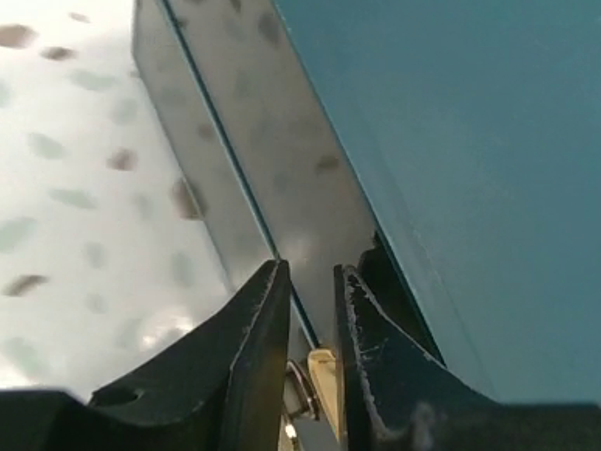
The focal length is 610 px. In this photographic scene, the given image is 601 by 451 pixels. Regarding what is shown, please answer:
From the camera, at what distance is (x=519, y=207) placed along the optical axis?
0.518 feet

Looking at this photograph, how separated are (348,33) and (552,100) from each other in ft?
0.206

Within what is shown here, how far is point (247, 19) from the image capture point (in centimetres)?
16.0

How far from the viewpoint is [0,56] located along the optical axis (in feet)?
0.887

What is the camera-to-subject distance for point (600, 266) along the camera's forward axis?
16.0 cm

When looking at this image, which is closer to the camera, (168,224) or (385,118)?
(385,118)

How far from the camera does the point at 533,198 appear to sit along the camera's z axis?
160mm

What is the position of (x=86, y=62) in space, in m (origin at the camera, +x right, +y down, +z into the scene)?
(-0.098, -0.075, 0.280)

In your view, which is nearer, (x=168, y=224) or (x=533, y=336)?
(x=533, y=336)

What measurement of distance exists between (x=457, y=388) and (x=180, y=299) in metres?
0.205

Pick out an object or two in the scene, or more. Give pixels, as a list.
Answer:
- small brass knob [323, 386]

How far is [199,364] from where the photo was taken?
88 millimetres

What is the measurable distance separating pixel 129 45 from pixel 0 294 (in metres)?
0.124

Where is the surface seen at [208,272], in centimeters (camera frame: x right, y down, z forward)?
(-4.0, 2.1, 27.6)

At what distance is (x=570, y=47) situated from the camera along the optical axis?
173 millimetres

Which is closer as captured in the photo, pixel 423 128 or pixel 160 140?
pixel 423 128

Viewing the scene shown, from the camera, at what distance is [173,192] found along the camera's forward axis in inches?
10.97
